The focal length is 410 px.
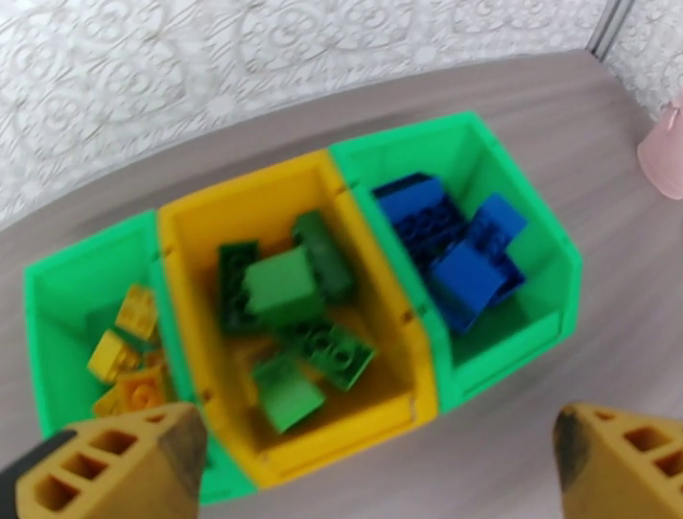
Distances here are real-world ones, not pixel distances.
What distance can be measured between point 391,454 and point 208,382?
13.6 cm

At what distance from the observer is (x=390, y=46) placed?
0.395 metres

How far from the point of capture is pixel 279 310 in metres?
0.235

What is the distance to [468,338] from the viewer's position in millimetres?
281

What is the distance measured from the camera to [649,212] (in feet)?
1.122

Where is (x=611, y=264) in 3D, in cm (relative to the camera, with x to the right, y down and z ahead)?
(25.3, 0.8, 31.3)

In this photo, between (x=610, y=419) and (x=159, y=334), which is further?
(x=159, y=334)

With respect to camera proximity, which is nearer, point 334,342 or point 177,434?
point 177,434

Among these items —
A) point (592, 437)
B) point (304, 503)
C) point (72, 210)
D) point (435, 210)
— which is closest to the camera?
point (592, 437)

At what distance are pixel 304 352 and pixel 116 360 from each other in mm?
136

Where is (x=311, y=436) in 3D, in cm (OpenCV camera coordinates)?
(-1.8, 9.9, 20.9)

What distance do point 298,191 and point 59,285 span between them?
0.631 feet

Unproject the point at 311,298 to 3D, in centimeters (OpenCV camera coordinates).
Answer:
(-1.8, 2.3, 23.4)

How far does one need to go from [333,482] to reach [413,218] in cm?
19.7

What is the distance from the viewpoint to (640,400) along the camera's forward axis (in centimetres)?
25.5

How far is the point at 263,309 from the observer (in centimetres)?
22.9

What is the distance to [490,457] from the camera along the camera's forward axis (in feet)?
0.804

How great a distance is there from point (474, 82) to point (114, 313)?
43.8cm

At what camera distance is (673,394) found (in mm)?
254

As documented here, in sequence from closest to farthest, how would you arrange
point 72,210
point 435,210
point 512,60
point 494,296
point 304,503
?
point 304,503
point 494,296
point 435,210
point 72,210
point 512,60

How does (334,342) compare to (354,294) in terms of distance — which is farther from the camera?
(354,294)

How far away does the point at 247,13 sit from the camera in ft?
0.976

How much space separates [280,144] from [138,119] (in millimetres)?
151
